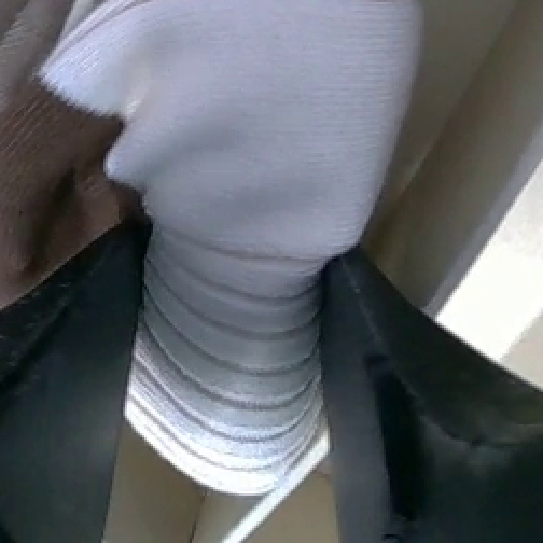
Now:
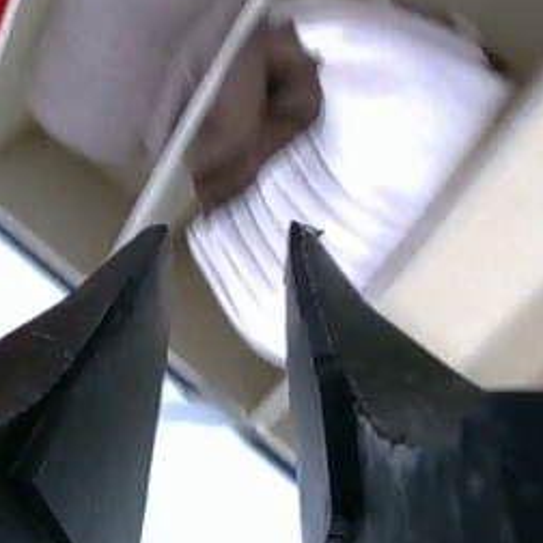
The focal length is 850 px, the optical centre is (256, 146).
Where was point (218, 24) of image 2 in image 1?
[41, 36]
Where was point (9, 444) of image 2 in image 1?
on the gripper
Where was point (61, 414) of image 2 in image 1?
on the gripper
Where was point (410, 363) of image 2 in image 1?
on the gripper
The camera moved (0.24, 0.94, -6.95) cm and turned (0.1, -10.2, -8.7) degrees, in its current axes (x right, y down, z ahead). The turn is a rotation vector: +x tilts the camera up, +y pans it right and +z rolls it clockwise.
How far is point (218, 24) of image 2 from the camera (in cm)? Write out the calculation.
Match in image 1: (41, 36)
Lens distortion: small
With the camera's turn undone = (41, 36) rotated by (-0.1, 10.2, 8.7) degrees = (214, 21)
Parallax in x = 214 − 218 = -4 px, too small to triangulate
Estimated depth ≈ 20.8 cm
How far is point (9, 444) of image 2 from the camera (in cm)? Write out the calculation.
Match in image 1: it moves with the camera, so can't triangulate
Estimated depth ≈ 6.1 cm
